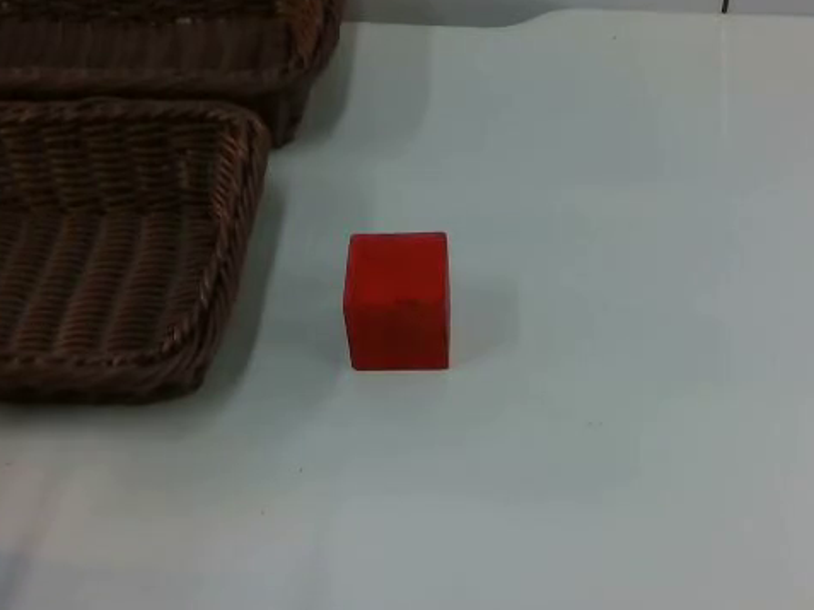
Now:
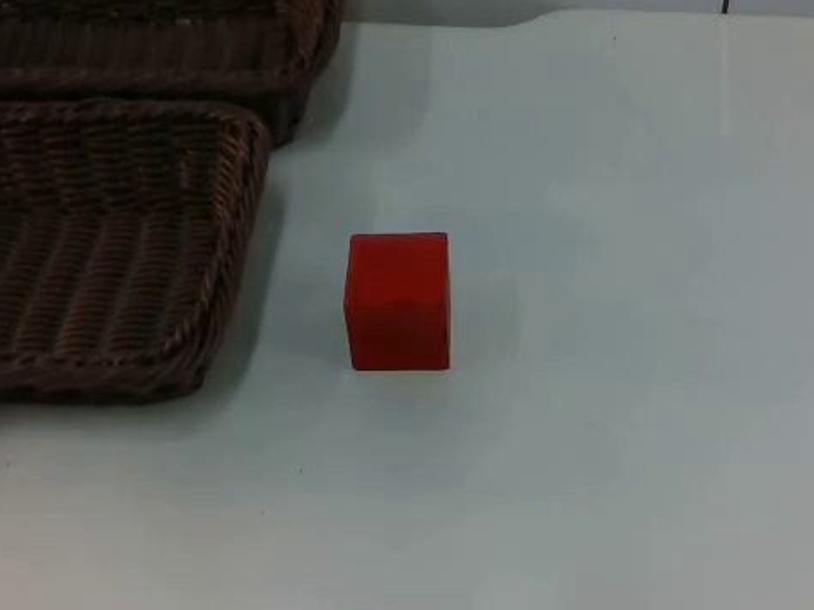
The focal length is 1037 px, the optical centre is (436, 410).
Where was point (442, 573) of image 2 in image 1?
[442, 573]
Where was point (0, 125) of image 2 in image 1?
[0, 125]
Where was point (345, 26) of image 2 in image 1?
[345, 26]
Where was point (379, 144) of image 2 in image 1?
[379, 143]
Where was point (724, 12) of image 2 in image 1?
[724, 11]
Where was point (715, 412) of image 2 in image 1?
[715, 412]
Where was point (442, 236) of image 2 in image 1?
[441, 236]
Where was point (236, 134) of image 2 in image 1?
[235, 133]
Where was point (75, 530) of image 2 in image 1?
[75, 530]
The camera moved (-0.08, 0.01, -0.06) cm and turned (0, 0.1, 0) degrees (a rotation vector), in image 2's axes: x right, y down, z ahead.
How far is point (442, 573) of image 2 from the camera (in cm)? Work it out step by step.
In image 1: (442, 573)
Lens distortion: small
With the camera's turn undone = (442, 573) rotated by (0, -0.1, 0) degrees = (440, 573)
Disparity in x = 440 - 442 = -2 px, too small to triangulate
Depth by eye ≈ 44.4 cm
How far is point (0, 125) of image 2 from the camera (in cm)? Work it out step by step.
In image 1: (0, 125)
Lens distortion: small
With the camera's turn undone = (0, 125) rotated by (0, -0.1, 0) degrees = (-2, 125)
Disparity in x = -2 - 0 = -2 px, too small to triangulate
Depth by eye ≈ 56.5 cm
